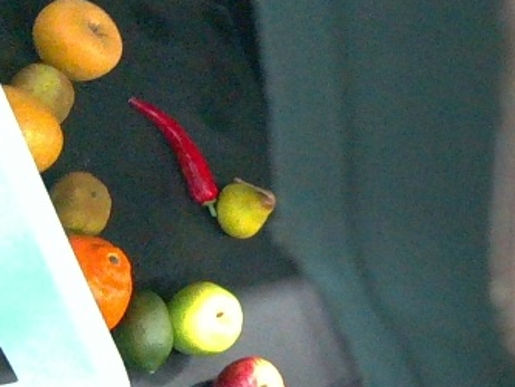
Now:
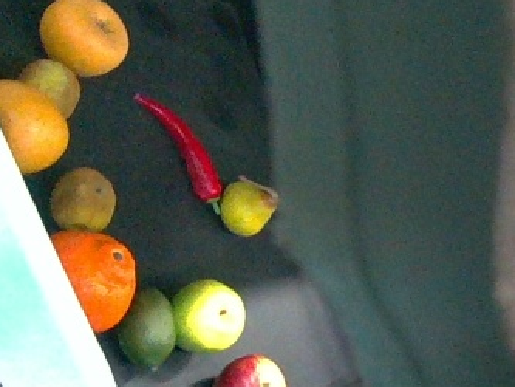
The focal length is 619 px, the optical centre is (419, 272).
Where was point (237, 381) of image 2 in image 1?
[235, 383]
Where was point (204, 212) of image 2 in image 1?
[200, 215]
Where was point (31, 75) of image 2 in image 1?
[25, 79]
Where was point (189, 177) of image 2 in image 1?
[185, 180]
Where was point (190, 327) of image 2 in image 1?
[188, 330]
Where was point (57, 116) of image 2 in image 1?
[52, 120]
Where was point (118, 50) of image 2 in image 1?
[111, 53]
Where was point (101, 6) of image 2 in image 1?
[94, 10]
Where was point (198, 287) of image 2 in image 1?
[195, 289]
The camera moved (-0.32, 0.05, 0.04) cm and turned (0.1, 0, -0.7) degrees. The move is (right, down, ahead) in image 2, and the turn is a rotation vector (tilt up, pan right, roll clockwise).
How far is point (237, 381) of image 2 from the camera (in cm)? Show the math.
Match in image 1: (235, 383)
Lens distortion: small
Without the rotation = (235, 383) rotated by (-0.1, 0, 0.7) degrees = (234, 382)
Parallax in x = 234 - 237 = -3 px, too small to triangulate
Depth ~ 66.3 cm
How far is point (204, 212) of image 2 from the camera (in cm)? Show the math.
Match in image 1: (200, 215)
Lens distortion: small
Without the rotation = (200, 215) rotated by (-0.1, 0, 0.7) degrees = (201, 213)
Parallax in x = 201 - 204 = -3 px, too small to triangulate
Depth ~ 77.3 cm
